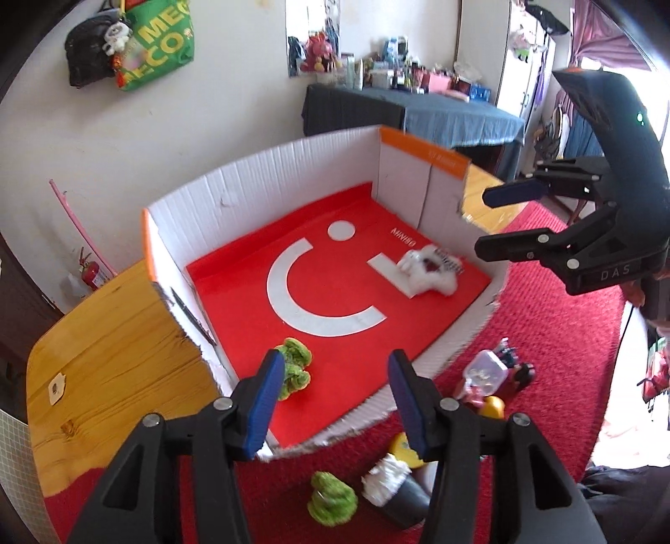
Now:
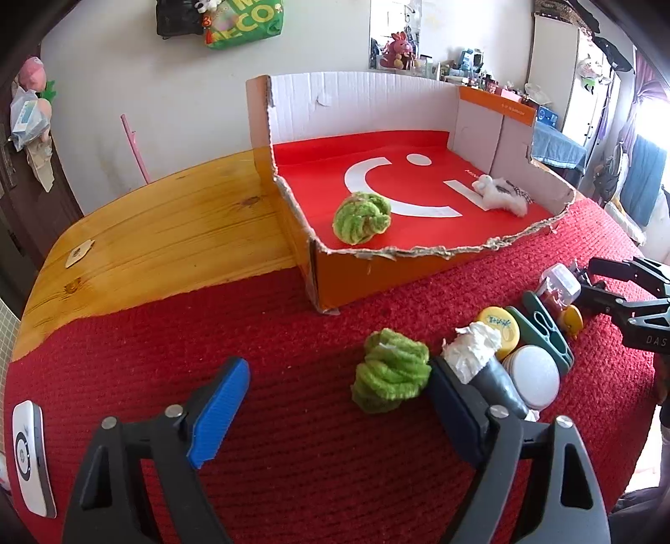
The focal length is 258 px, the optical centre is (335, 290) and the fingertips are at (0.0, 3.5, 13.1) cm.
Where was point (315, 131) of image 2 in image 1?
[228, 234]
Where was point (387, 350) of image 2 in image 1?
[323, 499]
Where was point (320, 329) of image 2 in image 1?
[278, 470]
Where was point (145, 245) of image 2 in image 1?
[115, 389]
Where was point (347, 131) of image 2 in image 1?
[262, 222]
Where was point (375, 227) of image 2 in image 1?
[298, 384]
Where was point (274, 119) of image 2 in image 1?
[183, 238]
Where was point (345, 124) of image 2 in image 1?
[258, 216]
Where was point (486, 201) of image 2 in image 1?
[412, 285]
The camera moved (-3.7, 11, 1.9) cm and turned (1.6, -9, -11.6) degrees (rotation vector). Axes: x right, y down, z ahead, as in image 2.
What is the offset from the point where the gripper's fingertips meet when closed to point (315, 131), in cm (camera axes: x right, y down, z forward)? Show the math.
Same point in image 1: (228, 234)
Lens distortion: too large to triangulate
Estimated depth ≈ 25.2 cm
Right of the camera ≈ -2.3 cm
Down from the camera ≈ -18.1 cm
From the fingertips = (right, down, depth) - fingertips = (-2.3, -18.1, 25.2) - (0.0, 3.5, 13.1) = (-2.3, -21.6, 12.1) cm
If I closed now, would that point be between the fingertips? no
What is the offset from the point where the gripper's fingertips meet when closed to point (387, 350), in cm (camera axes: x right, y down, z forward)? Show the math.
Same point in image 1: (323, 499)
Lens distortion: too large to triangulate
Estimated depth ≈ 10.3 cm
Right of the camera ≈ 2.2 cm
Down from the camera ≈ 2.5 cm
From the fingertips = (right, down, depth) - fingertips = (2.2, 2.5, 10.3) - (0.0, 3.5, 13.1) = (2.2, -1.0, -2.8) cm
If I closed now, would that point be between the fingertips? maybe
